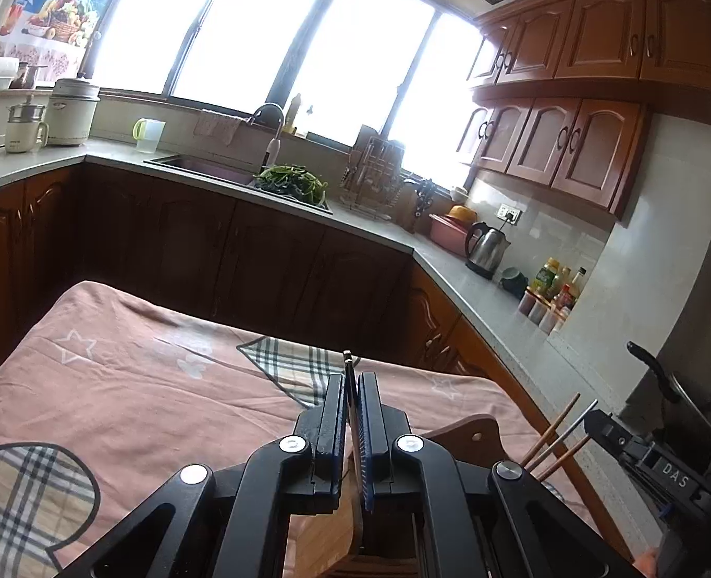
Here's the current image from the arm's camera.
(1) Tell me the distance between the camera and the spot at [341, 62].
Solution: 1.54 m.
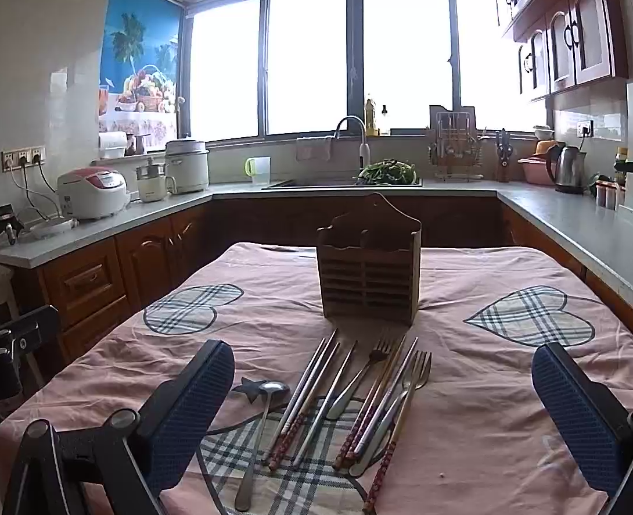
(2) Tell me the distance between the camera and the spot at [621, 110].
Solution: 1.00 m.
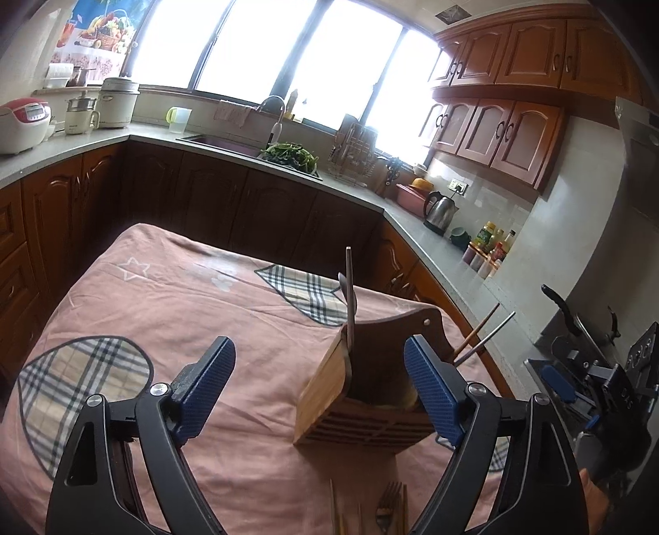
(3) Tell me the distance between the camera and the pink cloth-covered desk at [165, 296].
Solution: 0.33 m.
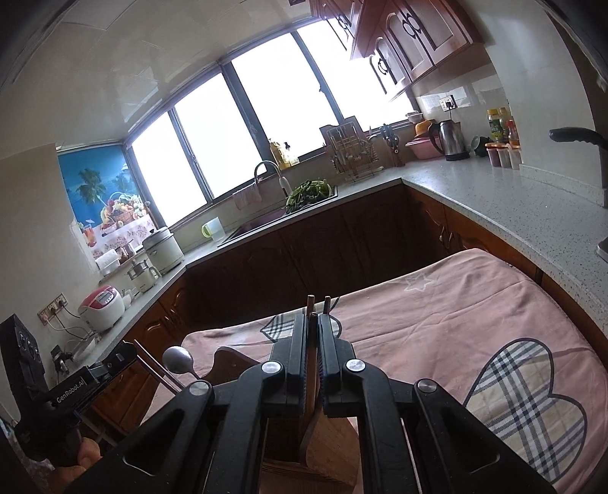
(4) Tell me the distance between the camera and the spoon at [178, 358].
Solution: 0.21 m.
